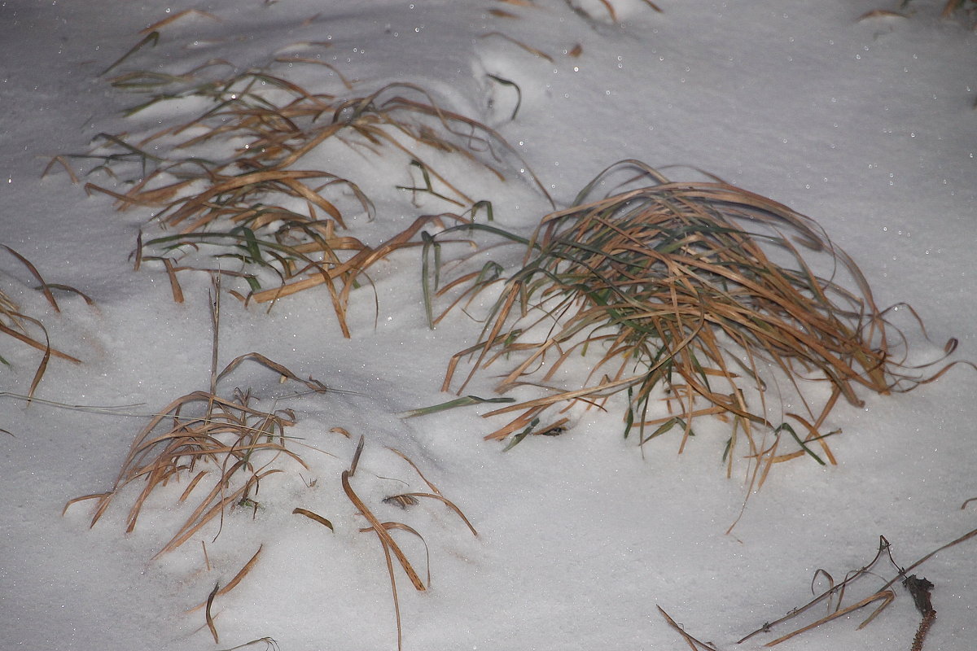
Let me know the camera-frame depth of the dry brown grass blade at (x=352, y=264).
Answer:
Looks like 85.4 cm.
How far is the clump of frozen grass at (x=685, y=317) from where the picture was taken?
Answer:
Somewhere near 79.4 cm.
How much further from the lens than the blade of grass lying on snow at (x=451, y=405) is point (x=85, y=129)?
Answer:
26.0 cm.
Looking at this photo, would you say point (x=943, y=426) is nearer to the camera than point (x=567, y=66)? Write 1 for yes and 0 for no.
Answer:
1
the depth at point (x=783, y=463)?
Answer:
Estimated at 76.4 cm.
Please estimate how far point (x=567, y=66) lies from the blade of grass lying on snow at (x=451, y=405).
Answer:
The distance is about 47.7 cm.
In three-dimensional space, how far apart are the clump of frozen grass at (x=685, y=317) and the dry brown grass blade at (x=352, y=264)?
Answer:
Somewhere around 28.6 cm.
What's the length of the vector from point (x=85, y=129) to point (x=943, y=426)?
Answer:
About 84.9 cm, straight-line.
